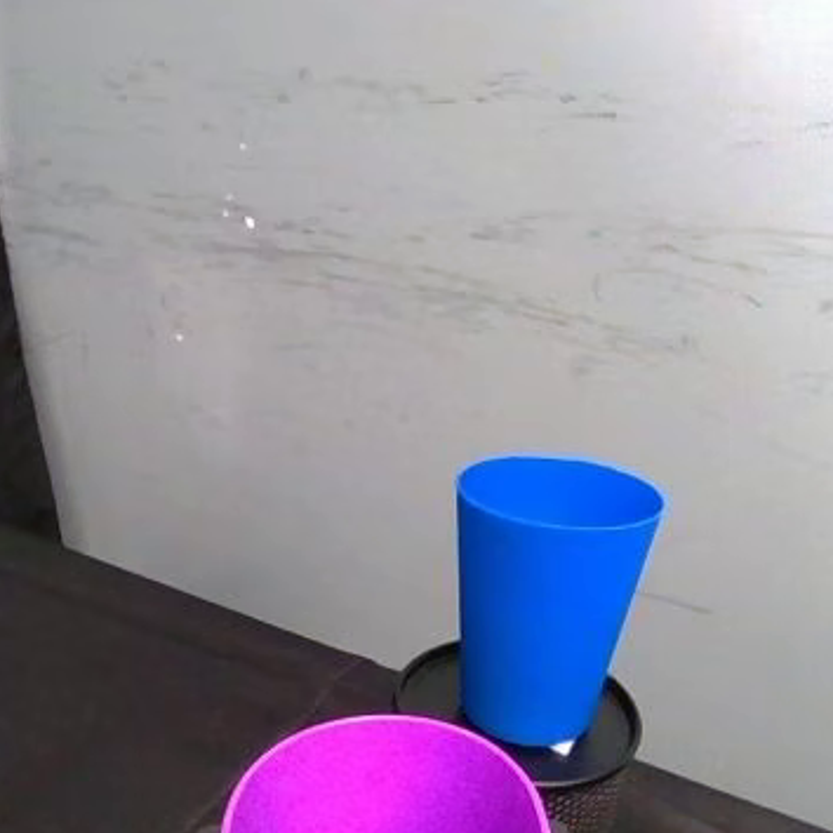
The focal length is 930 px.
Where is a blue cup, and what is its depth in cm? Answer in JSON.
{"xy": [554, 530], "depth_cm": 26.2}
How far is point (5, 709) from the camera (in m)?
0.469
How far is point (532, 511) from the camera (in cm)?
32.4
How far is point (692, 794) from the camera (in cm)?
42.8
